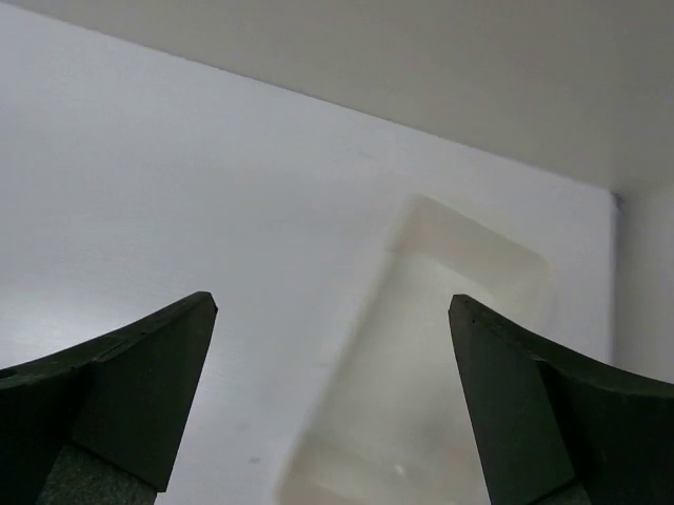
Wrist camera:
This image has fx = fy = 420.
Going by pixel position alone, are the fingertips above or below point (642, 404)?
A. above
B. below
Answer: A
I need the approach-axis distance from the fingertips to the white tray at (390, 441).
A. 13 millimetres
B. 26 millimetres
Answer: B
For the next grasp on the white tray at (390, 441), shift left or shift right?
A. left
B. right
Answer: B
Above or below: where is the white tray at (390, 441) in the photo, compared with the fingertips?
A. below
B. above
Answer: A
